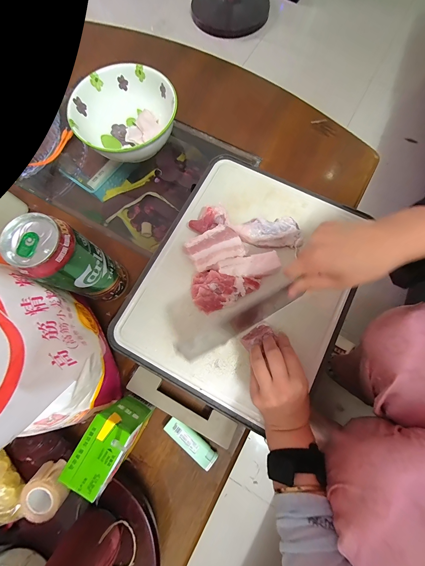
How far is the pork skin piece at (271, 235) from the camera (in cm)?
35.3
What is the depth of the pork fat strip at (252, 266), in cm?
32.6
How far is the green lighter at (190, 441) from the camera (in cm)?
30.5
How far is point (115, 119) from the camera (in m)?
0.372
